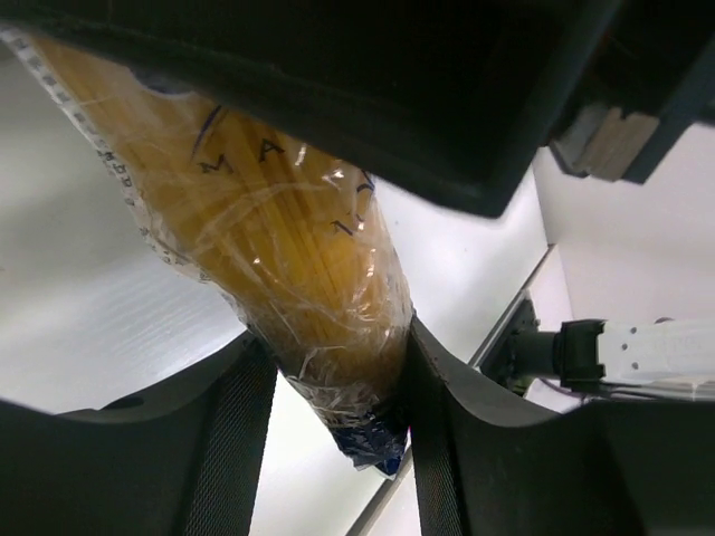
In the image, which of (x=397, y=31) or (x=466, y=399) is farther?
(x=466, y=399)

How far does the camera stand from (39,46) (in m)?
0.067

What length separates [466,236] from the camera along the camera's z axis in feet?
1.766

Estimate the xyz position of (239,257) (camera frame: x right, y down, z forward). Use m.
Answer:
(-0.024, -0.003, 0.089)

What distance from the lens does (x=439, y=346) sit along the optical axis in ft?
0.362

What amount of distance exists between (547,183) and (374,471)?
0.585m

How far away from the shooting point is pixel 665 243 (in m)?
0.689

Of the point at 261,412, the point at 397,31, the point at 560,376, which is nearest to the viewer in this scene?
the point at 397,31

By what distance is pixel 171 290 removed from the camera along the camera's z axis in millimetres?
247

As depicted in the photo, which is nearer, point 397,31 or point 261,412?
point 397,31

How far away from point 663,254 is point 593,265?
104 mm

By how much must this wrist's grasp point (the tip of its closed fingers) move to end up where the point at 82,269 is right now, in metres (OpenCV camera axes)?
(-0.129, -0.018, 0.063)

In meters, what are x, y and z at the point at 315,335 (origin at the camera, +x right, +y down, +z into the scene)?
(-0.010, 0.015, 0.104)

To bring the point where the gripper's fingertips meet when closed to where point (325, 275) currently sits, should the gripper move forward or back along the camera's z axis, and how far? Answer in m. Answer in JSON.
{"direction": "back", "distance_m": 0.053}

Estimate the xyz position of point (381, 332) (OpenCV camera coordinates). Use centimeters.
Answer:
(0.6, 1.5, 11.2)

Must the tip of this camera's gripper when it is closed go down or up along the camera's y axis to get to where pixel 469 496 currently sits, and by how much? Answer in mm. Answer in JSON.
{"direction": "down", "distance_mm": 17}

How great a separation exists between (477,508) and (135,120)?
8.4 cm

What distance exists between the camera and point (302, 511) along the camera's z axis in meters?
0.309

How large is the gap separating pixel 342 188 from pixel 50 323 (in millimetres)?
182

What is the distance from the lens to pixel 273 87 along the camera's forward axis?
0.059 m

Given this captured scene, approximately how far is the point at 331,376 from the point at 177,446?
0.053 m

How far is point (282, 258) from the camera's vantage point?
0.299ft

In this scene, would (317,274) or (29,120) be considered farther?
(29,120)

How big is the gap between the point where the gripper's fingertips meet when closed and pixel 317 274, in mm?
57

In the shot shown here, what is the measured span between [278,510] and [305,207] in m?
0.272

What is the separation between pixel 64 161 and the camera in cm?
21.0

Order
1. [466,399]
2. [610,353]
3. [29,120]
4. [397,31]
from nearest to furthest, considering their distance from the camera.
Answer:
[397,31], [466,399], [29,120], [610,353]
